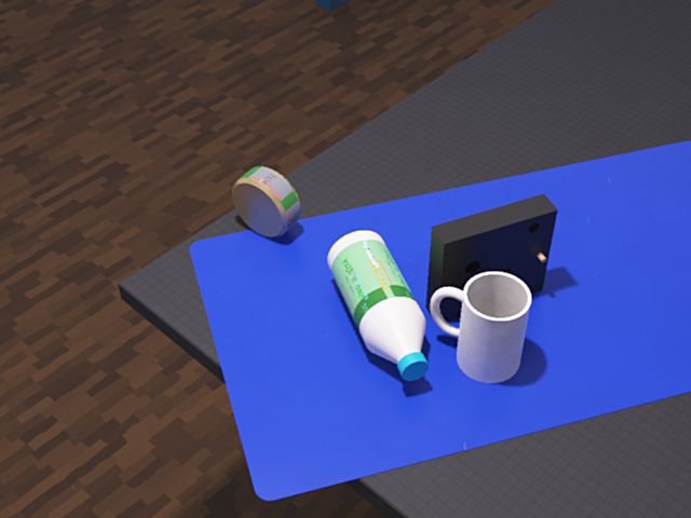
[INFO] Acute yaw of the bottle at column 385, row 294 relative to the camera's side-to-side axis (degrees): 71°
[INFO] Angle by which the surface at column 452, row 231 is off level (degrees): 0°
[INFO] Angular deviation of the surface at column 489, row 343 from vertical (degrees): 0°
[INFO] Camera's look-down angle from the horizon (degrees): 45°
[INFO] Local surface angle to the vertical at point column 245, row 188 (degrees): 2°
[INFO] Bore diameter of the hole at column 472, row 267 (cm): 1.8 cm
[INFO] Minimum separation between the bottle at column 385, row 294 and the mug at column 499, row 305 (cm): 0.9 cm
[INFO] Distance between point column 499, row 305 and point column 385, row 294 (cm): 12.3 cm
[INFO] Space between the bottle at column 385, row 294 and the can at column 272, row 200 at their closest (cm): 7.5 cm
